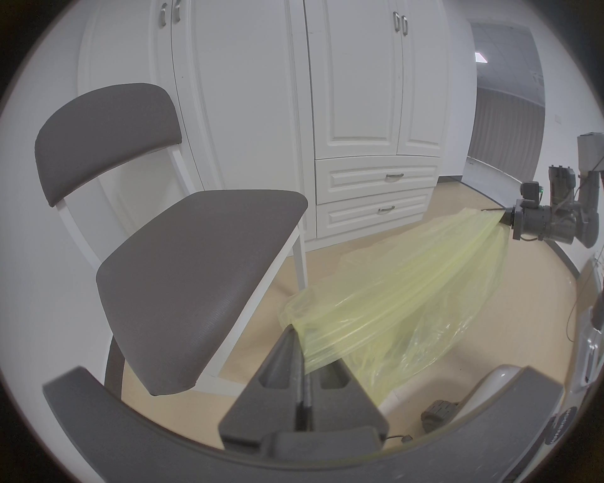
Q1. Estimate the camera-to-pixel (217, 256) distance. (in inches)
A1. about 7.8 inches

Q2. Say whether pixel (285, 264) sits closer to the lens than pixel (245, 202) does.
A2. no

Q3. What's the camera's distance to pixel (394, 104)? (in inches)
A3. about 18.6 inches

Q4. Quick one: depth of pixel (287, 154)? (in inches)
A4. about 20.0 inches

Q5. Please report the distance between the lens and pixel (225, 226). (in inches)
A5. about 10.0 inches

